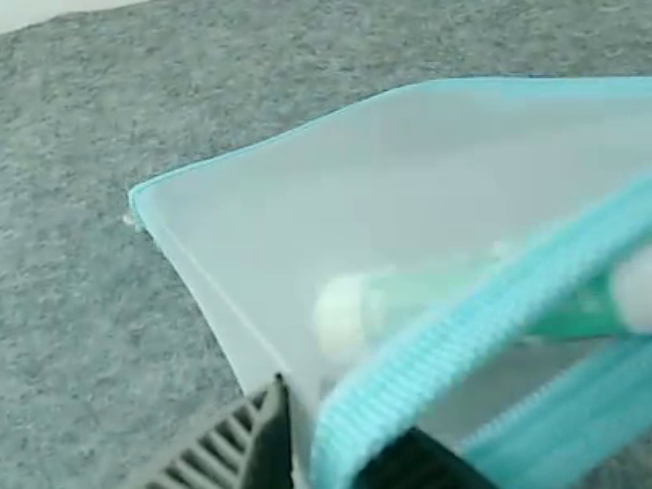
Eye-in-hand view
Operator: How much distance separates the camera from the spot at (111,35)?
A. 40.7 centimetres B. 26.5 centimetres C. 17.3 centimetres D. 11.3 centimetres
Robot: A. 40.7 centimetres
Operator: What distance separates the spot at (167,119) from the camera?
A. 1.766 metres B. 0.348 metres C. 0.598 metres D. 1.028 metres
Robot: B. 0.348 metres
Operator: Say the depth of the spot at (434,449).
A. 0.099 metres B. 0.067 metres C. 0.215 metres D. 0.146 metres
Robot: A. 0.099 metres
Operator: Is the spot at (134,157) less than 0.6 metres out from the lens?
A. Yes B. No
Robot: A. Yes
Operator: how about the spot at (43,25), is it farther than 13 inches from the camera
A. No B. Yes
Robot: B. Yes
